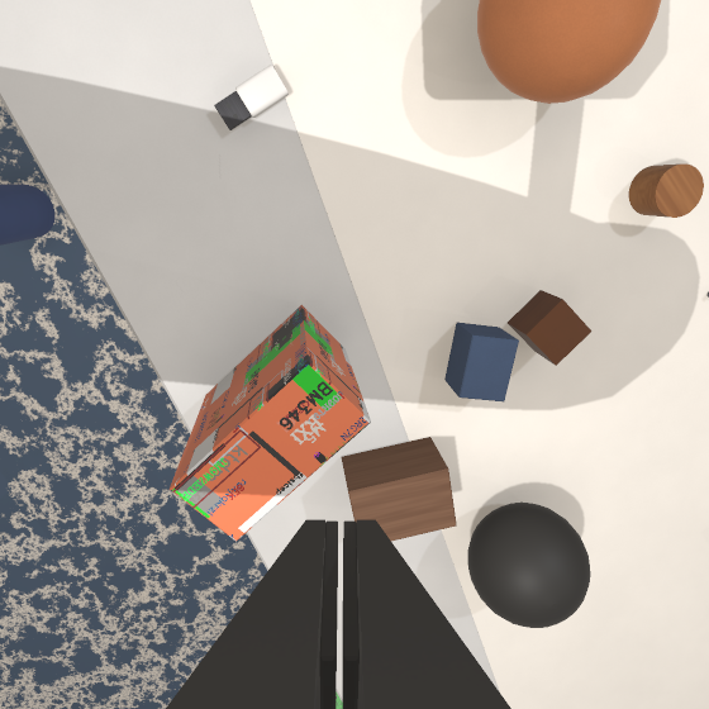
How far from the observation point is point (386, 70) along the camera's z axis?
0.816 feet

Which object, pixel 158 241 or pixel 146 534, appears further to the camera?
pixel 146 534

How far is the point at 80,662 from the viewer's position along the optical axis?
1.213 m

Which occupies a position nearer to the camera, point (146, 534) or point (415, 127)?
point (415, 127)

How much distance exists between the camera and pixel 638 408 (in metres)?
0.322

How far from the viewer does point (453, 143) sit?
0.262 meters

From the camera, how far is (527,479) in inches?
12.90

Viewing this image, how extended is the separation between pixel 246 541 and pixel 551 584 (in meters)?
1.003

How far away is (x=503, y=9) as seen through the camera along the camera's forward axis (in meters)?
0.203

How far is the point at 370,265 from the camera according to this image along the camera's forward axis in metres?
0.276

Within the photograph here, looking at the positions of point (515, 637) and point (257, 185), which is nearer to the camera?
point (257, 185)

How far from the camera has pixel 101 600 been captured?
3.839ft

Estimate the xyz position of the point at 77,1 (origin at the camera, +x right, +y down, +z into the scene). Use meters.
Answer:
(-0.118, -0.151, 0.227)

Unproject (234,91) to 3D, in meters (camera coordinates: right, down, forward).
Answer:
(-0.054, -0.118, 0.238)

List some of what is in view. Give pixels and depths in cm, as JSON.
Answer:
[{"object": "ball", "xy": [561, 43], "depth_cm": 19.7}, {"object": "block", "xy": [481, 361], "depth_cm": 26.9}, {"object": "cylinder", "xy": [666, 190], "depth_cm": 26.0}, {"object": "USB stick", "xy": [252, 98], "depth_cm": 23.7}, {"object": "box", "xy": [270, 426], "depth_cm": 19.4}]

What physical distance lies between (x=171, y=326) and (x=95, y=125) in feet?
0.321

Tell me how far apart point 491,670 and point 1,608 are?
1.200m

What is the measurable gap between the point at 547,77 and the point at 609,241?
110mm
